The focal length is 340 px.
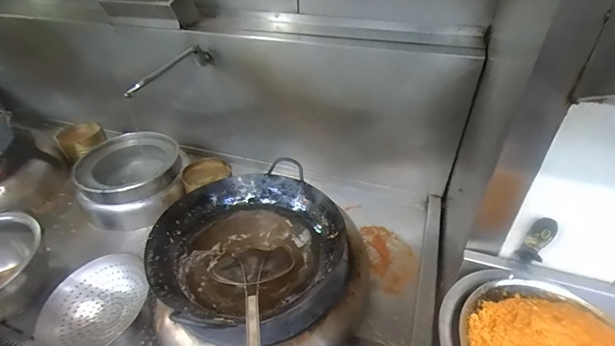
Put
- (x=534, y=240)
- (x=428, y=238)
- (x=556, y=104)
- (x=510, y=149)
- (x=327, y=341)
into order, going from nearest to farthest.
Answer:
(x=556, y=104) < (x=510, y=149) < (x=534, y=240) < (x=327, y=341) < (x=428, y=238)

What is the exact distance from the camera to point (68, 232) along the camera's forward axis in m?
1.074

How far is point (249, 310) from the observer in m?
0.625

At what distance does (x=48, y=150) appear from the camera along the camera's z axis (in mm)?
1256

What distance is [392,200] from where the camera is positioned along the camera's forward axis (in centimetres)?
113.7

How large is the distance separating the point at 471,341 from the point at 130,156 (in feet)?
3.644

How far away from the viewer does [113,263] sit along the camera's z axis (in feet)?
2.831

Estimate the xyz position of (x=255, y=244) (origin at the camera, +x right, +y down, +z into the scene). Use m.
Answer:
(-0.127, 0.175, 0.824)

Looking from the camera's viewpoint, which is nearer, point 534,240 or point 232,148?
point 534,240

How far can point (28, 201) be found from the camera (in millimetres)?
1139

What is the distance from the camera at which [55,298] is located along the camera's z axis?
80.5 centimetres

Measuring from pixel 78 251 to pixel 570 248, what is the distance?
4.208ft

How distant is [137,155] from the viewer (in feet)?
3.840

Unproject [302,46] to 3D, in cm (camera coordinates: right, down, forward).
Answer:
(-1.5, -36.1, 96.3)

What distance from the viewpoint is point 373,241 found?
0.997m

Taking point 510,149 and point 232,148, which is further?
point 232,148

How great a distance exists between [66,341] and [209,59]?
0.826 m

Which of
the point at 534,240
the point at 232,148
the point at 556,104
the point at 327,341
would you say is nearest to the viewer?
the point at 556,104

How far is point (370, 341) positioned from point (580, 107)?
62.2 centimetres

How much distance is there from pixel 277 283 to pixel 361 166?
0.579 m

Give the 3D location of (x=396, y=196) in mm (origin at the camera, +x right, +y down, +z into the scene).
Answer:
(297, 78, 1138)

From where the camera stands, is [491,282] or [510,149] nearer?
[510,149]

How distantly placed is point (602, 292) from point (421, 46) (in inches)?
29.13
